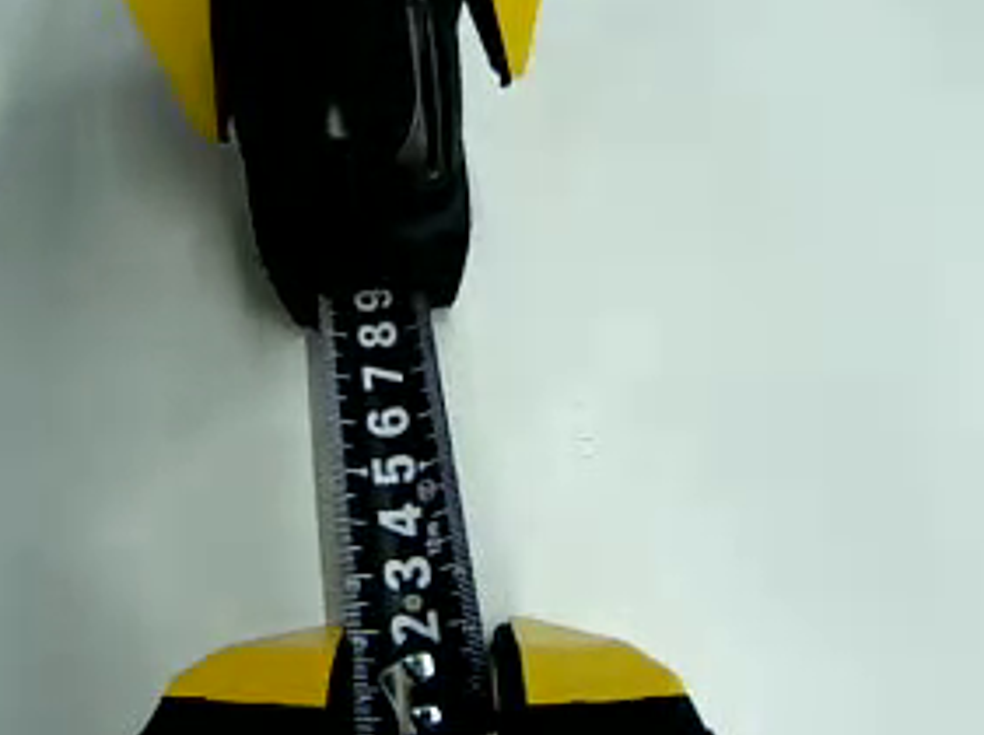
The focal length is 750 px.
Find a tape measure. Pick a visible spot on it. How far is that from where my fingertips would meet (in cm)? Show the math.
Where the fingertips would meet: at (426, 623), depth ~ 12.5 cm
Tape measure: at (411, 610), depth ~ 11.8 cm
Ahead = object depth - fingertip depth = 11.8 - 12.5 = -0.7 cm
Right of the fingertips ~ -0.3 cm
Down from the fingertips ~ -0.6 cm
Total distance = sqrt(ahead**2 + right**2 + down**2) = sqrt((-0.7)**2 + (-0.3)**2 + (-0.6)**2) = 1.0 cm
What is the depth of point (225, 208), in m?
0.19
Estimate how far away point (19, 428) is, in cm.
15.3
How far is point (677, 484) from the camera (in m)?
0.14
